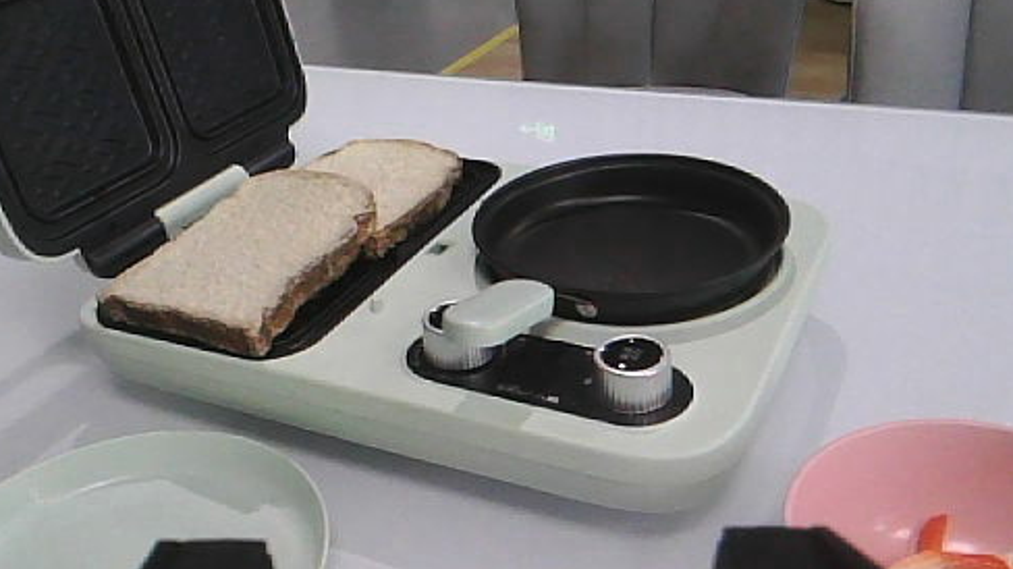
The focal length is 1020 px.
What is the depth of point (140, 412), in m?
0.560
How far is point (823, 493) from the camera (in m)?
0.386
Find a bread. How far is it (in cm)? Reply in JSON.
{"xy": [229, 283], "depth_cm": 50.6}
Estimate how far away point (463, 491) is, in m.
0.479
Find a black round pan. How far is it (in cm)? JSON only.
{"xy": [644, 239], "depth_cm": 56.1}
